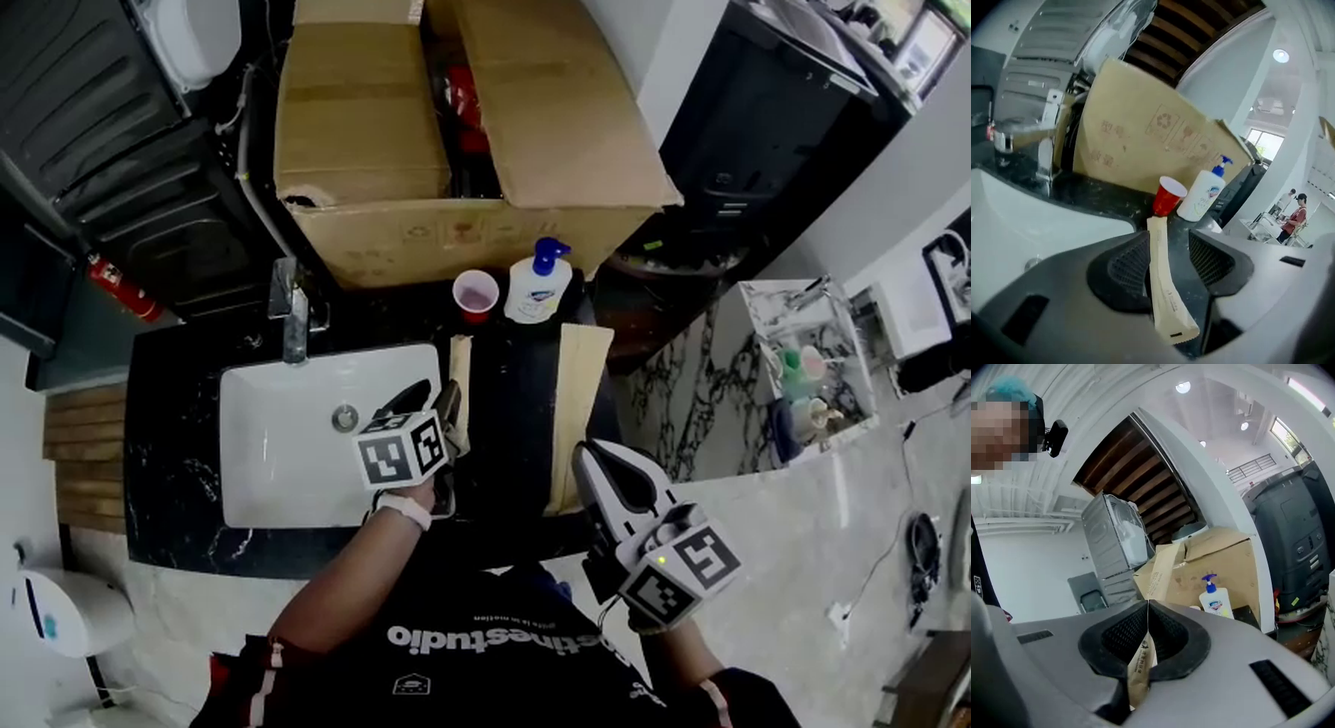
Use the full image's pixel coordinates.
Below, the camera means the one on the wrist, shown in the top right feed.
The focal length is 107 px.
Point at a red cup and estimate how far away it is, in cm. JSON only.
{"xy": [1169, 197], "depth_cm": 23.9}
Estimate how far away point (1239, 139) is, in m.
0.270
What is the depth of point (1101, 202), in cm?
21.1
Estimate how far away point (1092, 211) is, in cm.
18.1
